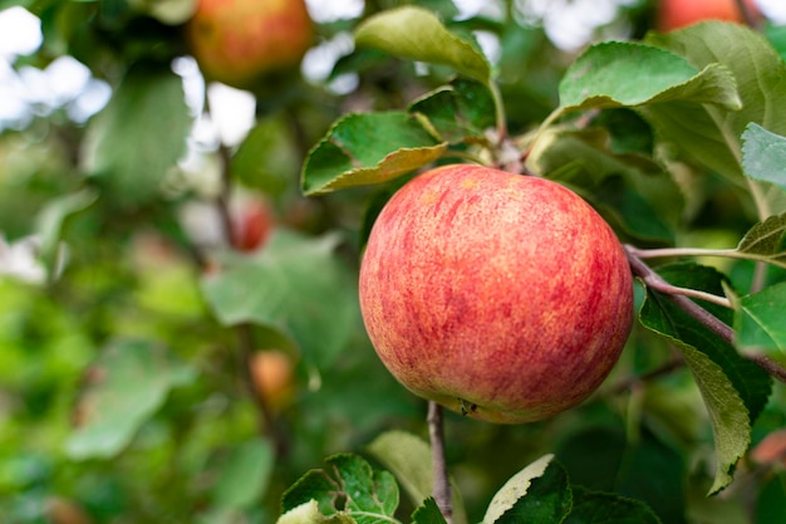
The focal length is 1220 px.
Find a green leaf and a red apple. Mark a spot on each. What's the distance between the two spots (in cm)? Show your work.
Green leaf: at (711, 365), depth ≈ 33.7 cm
Red apple: at (495, 293), depth ≈ 32.9 cm
Difference across the image ≈ 6.4 cm
Depth difference = 33.7 − 32.9 = 0.8 cm
Straight-line distance = √(difference across the image² + depth difference²) = √(6.4² + 0.8²) = 6.4 cm
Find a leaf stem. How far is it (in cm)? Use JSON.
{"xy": [699, 253], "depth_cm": 36.9}
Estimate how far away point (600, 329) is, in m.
0.338
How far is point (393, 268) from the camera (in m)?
0.344
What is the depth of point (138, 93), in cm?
52.2
